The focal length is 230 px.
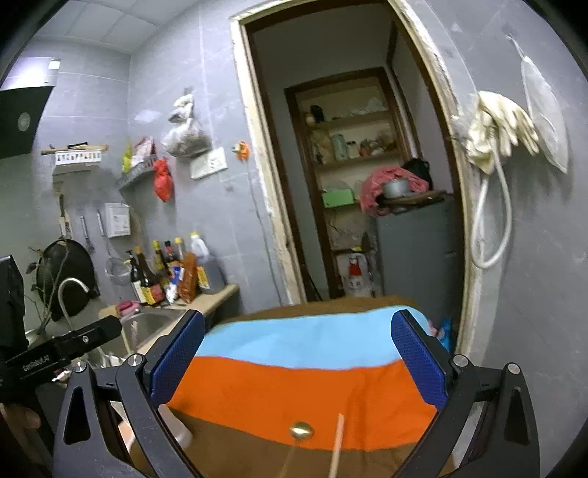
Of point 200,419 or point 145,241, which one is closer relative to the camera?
point 200,419

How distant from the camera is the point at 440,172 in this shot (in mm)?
1194

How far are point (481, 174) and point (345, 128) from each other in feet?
5.140

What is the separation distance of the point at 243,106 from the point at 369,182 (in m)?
1.212

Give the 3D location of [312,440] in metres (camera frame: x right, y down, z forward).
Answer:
(0.022, 0.252, 0.216)

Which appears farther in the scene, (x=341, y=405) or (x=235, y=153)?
(x=235, y=153)

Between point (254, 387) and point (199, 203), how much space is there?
2.476 ft

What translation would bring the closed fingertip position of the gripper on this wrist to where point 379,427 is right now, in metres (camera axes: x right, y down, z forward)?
(0.108, 0.199, 0.081)

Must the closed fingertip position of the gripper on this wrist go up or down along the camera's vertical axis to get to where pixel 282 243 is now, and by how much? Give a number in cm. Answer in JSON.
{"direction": "up", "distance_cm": 5.2}

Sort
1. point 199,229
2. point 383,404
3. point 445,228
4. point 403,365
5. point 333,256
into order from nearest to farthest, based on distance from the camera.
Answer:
point 383,404 < point 403,365 < point 199,229 < point 445,228 < point 333,256

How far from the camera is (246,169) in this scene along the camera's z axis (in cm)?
77.8

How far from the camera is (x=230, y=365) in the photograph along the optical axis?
391 mm

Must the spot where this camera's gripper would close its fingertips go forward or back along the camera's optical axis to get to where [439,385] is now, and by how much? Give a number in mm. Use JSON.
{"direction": "back", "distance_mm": 72}

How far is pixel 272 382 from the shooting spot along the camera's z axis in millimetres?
340

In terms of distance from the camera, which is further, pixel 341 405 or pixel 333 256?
pixel 333 256

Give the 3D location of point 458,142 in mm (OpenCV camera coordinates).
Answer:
(553, -359, 557)

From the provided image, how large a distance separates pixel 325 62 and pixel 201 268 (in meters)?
2.047

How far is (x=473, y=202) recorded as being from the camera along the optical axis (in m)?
0.588

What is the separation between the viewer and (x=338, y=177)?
1977mm

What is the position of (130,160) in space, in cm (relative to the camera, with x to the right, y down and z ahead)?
(-79.6, -41.9, 81.5)

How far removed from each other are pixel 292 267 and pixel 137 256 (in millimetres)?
662

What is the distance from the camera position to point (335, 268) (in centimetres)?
212.6

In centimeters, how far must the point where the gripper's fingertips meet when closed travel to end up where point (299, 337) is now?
35.0

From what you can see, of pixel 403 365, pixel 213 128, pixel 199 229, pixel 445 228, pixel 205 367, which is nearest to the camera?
pixel 403 365

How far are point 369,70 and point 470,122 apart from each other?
1622mm

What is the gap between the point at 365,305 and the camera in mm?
487

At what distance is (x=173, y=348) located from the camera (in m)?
0.077
